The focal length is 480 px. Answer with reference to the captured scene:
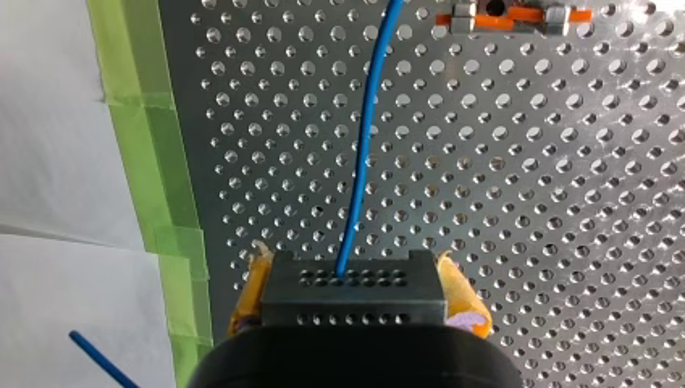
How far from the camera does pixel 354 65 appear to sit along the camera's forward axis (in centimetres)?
30.1

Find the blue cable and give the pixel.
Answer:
(365, 138)

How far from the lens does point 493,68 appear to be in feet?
0.944

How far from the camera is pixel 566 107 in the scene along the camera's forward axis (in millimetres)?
290

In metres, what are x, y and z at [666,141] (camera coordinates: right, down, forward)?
(0.190, -0.039, 0.289)

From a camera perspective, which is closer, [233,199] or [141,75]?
[141,75]

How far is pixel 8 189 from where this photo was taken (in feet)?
1.291

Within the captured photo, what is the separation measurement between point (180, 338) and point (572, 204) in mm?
334

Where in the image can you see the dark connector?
(353, 299)

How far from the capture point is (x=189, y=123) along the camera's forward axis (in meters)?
0.337

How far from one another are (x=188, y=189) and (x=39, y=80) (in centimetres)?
12.6

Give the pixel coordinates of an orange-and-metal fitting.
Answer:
[516, 15]

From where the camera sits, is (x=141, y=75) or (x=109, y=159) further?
(x=109, y=159)

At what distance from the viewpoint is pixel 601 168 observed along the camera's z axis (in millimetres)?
302

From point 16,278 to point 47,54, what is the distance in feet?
0.715

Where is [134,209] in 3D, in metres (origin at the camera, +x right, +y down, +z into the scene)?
(-0.162, 0.001, 0.377)

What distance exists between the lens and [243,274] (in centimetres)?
38.5

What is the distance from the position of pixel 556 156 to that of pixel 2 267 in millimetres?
463

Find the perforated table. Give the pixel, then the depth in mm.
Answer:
[525,201], 319 mm

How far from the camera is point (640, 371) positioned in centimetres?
36.0
